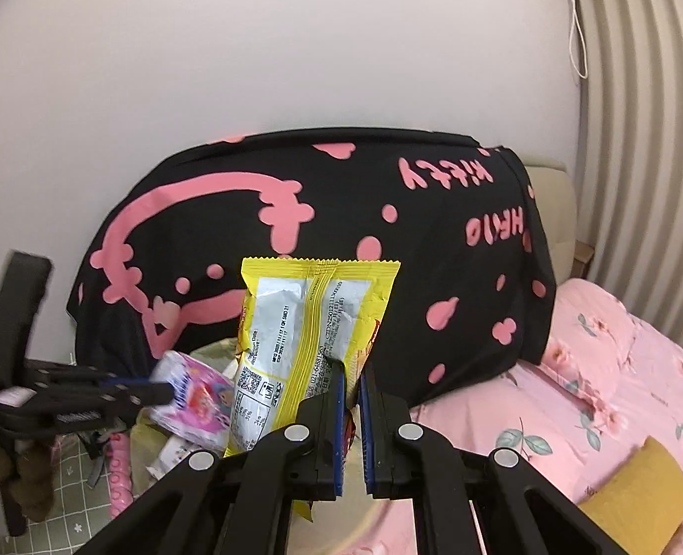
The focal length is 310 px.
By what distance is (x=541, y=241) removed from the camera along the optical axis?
2.250ft

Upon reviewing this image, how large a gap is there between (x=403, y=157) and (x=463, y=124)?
0.297 m

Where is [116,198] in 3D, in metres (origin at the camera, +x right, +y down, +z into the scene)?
(-0.323, -0.119, 0.344)

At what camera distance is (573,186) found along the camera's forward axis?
99.6cm

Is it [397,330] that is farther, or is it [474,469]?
[397,330]

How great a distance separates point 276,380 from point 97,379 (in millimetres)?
189

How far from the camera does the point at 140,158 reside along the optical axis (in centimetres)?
34.4

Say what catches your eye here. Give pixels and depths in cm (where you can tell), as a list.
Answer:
- tan envelope (643, 499)
- yellow snack bag (314, 325): 12.4 cm
- pink bed (573, 400): 59.0 cm

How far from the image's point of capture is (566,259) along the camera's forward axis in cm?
101.8

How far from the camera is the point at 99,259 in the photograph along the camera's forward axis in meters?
0.315

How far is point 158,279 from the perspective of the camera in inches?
13.47

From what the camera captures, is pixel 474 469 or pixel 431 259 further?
pixel 431 259

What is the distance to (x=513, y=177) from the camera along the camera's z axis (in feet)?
2.194

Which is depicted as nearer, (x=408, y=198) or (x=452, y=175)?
(x=408, y=198)

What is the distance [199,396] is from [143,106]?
0.387 meters

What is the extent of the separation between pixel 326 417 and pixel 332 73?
538mm

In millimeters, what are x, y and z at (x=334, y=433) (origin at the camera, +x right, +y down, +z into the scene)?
(-2, 43, 78)

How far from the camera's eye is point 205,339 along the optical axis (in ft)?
1.210
